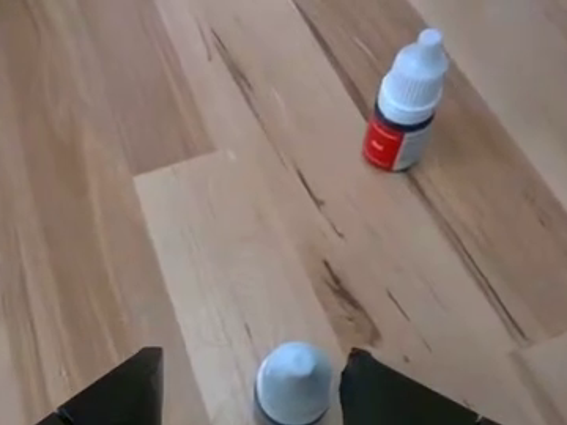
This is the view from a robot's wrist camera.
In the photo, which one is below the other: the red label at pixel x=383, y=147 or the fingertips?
the fingertips
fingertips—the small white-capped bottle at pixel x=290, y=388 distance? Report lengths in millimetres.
11
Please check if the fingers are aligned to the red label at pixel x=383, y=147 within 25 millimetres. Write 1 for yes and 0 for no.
0
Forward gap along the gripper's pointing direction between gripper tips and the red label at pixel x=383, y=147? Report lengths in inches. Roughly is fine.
3
